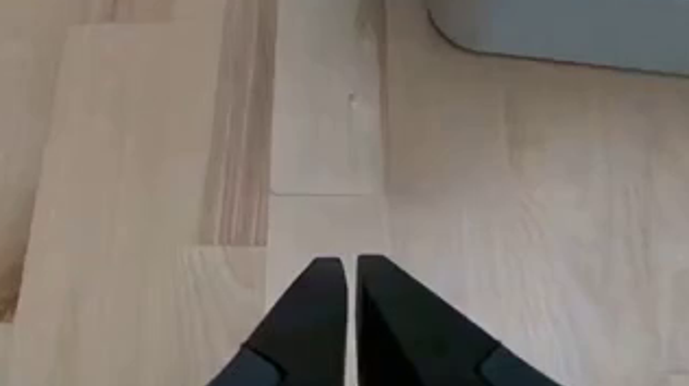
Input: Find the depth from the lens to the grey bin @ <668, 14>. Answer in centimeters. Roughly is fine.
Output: 26 cm
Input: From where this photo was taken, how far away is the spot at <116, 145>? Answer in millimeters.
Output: 281 mm
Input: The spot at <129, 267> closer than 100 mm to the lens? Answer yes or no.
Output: no
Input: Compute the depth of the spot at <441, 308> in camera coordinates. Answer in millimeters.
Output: 86 mm
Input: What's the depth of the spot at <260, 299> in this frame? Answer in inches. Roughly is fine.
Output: 10 in
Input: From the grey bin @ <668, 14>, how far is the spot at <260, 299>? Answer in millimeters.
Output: 180 mm
